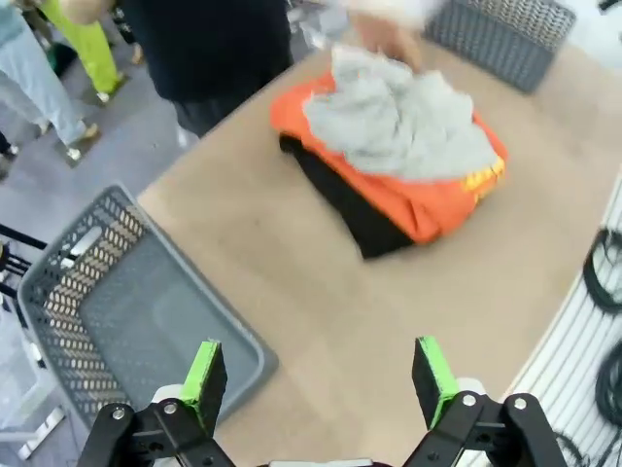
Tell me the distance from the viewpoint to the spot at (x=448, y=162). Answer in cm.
About 36.8 centimetres.
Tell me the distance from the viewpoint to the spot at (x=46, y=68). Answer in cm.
About 126.8 centimetres.
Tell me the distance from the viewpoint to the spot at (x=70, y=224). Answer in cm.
About 37.8 centimetres.
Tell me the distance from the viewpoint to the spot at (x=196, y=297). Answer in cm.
About 45.4 centimetres.
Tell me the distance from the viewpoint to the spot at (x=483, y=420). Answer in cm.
About 8.5 centimetres.
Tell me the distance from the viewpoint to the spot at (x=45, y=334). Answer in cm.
About 34.6 centimetres.
